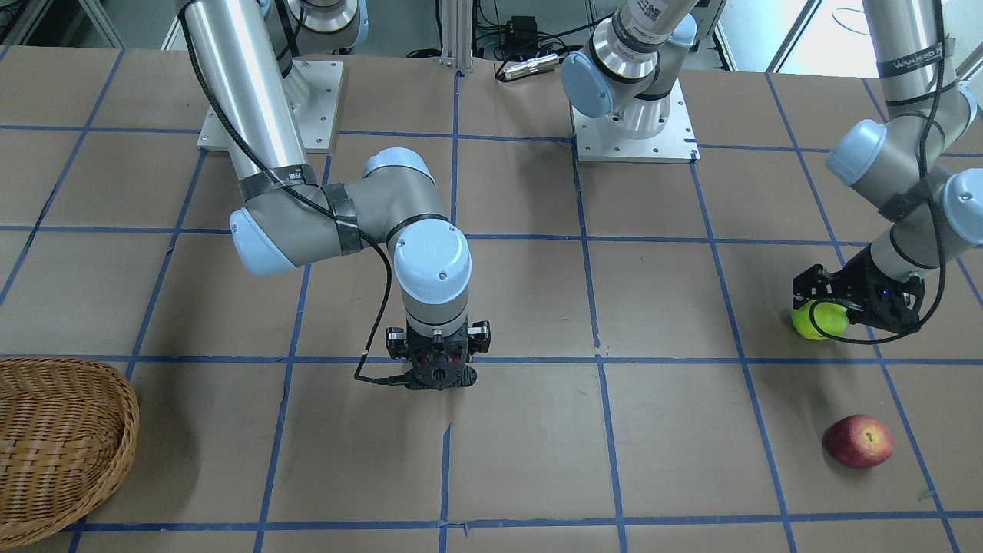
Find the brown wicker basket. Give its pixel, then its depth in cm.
(69, 426), 75.8 cm
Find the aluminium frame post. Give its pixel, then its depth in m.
(457, 16), 1.089 m
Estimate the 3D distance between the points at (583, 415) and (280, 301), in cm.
52.6
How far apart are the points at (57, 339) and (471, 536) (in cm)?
71.0
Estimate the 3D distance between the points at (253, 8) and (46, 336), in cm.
65.1
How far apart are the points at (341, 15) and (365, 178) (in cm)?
48.5
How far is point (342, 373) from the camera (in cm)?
83.3
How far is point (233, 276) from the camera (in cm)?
90.8
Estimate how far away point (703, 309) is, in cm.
91.8
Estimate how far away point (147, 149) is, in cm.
104.0
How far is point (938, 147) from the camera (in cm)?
65.9
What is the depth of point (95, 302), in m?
0.870
